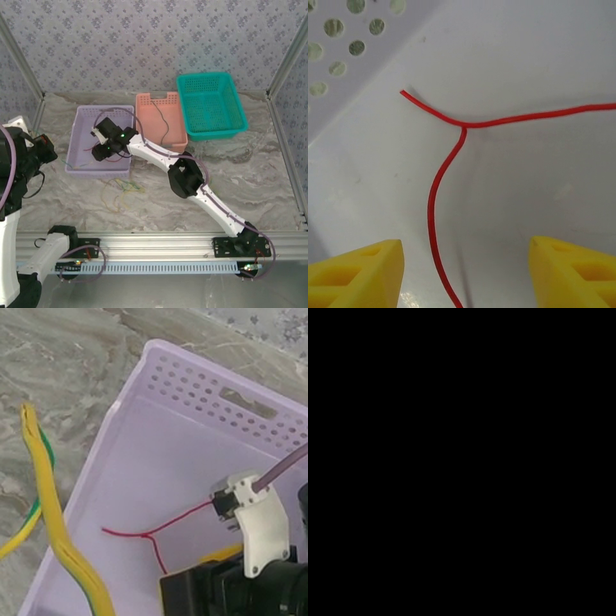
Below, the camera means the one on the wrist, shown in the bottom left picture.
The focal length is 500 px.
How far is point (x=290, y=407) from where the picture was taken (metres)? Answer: 0.537 metres.
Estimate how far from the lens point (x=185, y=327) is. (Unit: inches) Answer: 26.5 inches.
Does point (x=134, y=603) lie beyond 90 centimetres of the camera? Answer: No.
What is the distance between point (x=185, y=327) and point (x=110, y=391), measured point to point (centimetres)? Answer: 16.2 centimetres.
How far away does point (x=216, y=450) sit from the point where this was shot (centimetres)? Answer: 57.9 centimetres.
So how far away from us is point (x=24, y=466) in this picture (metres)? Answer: 0.506 metres.
